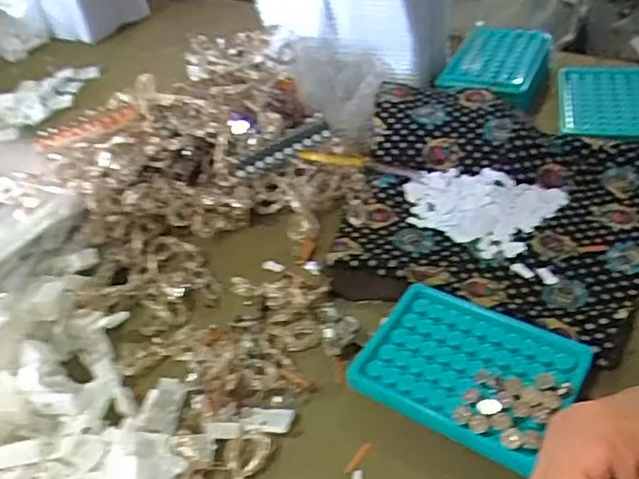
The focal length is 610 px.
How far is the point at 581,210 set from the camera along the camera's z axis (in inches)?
19.79

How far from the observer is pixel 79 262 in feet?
1.672

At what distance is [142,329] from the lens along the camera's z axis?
47.7 centimetres

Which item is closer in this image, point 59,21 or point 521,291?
point 521,291

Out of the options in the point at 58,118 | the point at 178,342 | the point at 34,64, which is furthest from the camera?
the point at 34,64

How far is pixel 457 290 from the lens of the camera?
45.1 cm

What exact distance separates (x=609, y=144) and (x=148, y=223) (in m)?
0.427

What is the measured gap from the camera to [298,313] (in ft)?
1.501

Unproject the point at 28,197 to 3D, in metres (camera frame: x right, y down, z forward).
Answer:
(-0.257, -0.037, 0.554)

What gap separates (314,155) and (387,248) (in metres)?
0.123

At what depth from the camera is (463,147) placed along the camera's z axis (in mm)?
549

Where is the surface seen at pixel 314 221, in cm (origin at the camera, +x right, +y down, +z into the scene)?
(-0.4, -1.6, 54.4)

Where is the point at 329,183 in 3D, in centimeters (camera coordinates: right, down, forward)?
(1.0, -5.2, 55.8)

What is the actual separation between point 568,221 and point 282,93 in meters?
0.282

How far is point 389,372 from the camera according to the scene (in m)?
0.399

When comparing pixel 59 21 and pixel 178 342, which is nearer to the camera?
pixel 178 342

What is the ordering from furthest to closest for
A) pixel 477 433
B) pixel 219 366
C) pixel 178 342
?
pixel 178 342 > pixel 219 366 > pixel 477 433

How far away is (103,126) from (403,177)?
281mm

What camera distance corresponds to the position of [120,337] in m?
0.479

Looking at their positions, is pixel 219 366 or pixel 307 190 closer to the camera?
pixel 219 366

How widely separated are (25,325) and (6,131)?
37.9 cm

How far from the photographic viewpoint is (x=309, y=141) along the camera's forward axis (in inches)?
21.87

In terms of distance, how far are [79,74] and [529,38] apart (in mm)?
608
